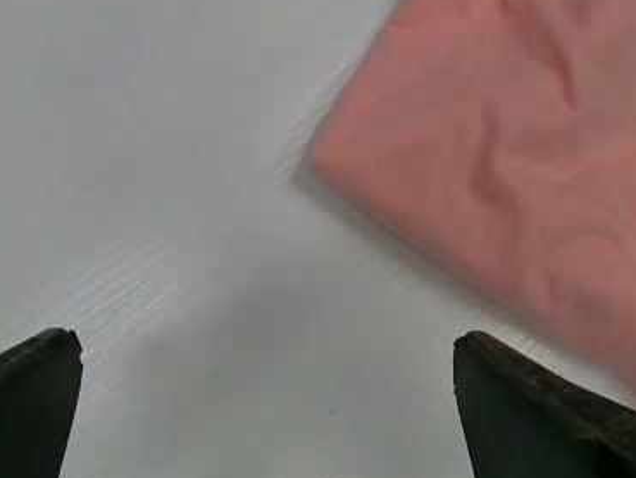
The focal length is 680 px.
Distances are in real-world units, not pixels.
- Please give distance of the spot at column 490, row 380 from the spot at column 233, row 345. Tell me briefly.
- The distance is about 0.195m.
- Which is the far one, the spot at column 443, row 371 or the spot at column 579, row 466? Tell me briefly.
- The spot at column 443, row 371 is farther.
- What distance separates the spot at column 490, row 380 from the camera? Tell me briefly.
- I'd estimate 0.124m.
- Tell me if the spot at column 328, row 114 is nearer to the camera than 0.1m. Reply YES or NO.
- NO
